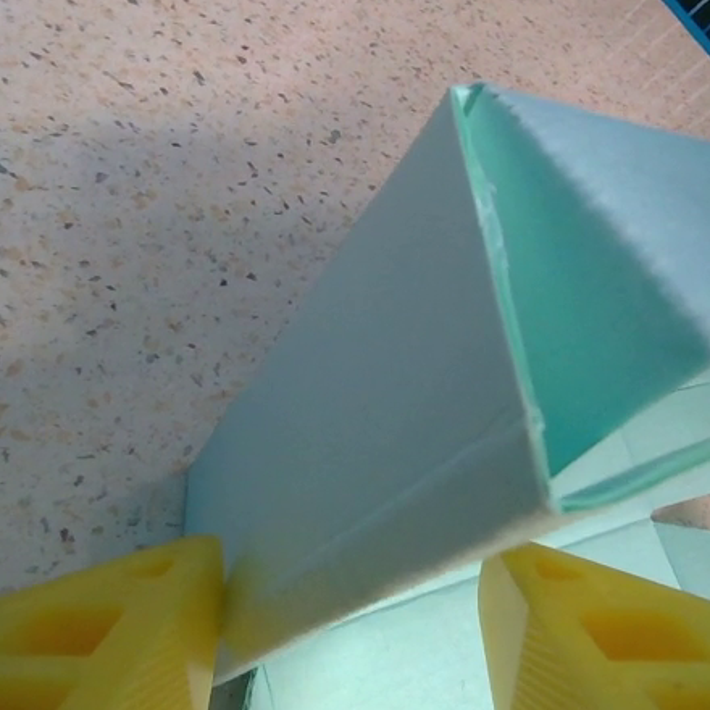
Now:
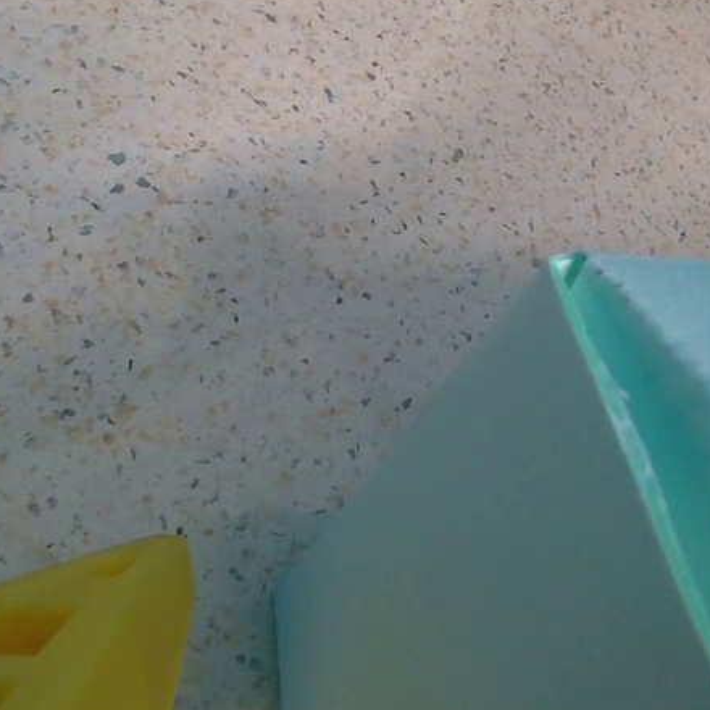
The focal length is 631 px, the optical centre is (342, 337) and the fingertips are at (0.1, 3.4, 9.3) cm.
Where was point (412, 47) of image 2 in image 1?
[281, 31]
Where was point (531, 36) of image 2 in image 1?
[399, 23]
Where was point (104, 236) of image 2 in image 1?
out of view
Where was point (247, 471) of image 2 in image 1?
[136, 463]
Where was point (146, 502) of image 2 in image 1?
[23, 506]
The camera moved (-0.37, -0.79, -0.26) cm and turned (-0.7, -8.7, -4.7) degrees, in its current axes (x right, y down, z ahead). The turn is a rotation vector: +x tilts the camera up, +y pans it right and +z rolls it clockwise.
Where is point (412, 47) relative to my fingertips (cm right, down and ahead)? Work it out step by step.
Same point in image 1: (281, 31)
Lens distortion: small
Corrected for the turn = (281, 31) rotated by (0.7, 8.7, 4.7) degrees = (403, 21)
Shift in y = 21 - 47 = -26 px
Pixels from centre = 21 - 337 = -316 px
Depth = (focal length · move down - pixels from centre · move ahead) / shift = (631 · (-0.79) - (-316) · (-0.26)) / (-26) = (-498.49 - 82.16) / (-26) = -580.65 / (-26) = 22.3 cm
Right of the camera ≈ 2.5 cm
Down from the camera ≈ -10.4 cm
From the fingertips = (right, down, depth) - fingertips = (2.5, -10.4, 22.3) - (0.1, 3.4, 9.3) = (2.4, -13.8, 13.0) cm
Would closing now pinch that exact spot? no
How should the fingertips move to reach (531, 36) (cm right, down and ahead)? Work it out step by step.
Same point in image 1: (399, 23)
Lens distortion: small
Corrected for the turn = (399, 23) rotated by (0.7, 8.7, 4.7) degrees = (525, 14)
Shift in y = 14 - 36 = -22 px
Pixels from centre = 14 - 337 = -323 px
Depth = (focal length · move down - pixels from centre · move ahead) / shift = (631 · (-0.79) - (-323) · (-0.26)) / (-22) = (-498.49 - 83.98) / (-22) = -582.47 / (-22) = 26.5 cm
Right of the camera ≈ 8.1 cm
Down from the camera ≈ -12.8 cm
From the fingertips = (right, down, depth) - fingertips = (8.1, -12.8, 26.5) - (0.1, 3.4, 9.3) = (8.0, -16.2, 17.2) cm
Would closing now pinch that exact spot? no
